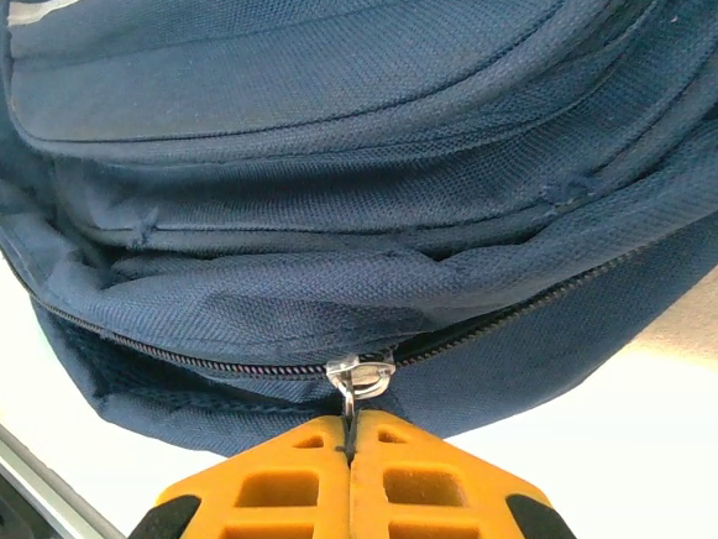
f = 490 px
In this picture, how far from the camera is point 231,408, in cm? Looks like 12.8 centimeters.
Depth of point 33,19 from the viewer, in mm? That's 153 millimeters.
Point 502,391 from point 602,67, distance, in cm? Just about 7.3 centimeters.
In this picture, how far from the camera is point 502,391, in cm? Around 11.8 centimeters.
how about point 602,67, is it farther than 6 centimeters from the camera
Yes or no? yes
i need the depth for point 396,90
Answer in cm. Point 396,90 sits about 8.9 centimeters away.
